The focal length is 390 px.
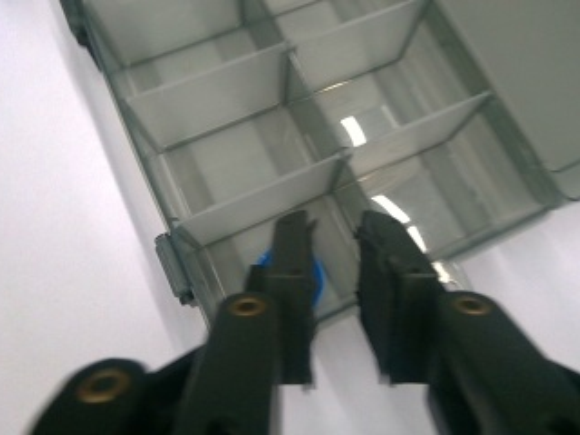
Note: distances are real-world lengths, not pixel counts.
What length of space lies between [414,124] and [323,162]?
0.122 feet

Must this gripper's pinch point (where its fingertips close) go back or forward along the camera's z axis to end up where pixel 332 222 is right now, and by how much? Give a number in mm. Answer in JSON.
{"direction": "forward", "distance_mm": 61}

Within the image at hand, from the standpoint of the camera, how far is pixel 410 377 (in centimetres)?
8.1

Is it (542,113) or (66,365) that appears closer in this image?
(66,365)

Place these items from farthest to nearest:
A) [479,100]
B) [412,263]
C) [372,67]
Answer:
[372,67]
[479,100]
[412,263]

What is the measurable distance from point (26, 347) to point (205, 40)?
15.8cm

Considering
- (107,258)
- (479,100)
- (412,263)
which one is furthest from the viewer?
(107,258)

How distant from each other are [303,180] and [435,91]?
0.095m

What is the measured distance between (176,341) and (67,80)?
0.437ft

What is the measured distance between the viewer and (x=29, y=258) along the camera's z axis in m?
0.168

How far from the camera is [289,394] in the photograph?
0.158m

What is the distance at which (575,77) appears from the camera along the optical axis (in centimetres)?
19.7

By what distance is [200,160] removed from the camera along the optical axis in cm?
18.0

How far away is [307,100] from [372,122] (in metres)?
0.045

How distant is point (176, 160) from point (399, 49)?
117 millimetres

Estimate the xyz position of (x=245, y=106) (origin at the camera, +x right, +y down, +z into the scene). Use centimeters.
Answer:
(-2.0, -5.0, 17.5)

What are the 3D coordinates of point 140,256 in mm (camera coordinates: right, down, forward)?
(-64, 17, 169)

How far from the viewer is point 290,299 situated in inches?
3.10

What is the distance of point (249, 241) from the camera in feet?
0.558

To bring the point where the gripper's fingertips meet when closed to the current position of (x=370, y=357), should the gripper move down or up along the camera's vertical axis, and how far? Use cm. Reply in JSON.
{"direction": "down", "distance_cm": 5.0}

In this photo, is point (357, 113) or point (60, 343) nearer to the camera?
point (60, 343)

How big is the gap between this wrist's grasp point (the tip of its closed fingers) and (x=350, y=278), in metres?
0.060

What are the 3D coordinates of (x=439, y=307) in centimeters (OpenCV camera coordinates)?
(2.7, 1.6, 7.1)

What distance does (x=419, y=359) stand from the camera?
0.259ft

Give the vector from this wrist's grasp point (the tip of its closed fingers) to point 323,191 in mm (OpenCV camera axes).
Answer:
(3, -20, 58)

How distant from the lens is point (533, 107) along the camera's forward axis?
19.2cm
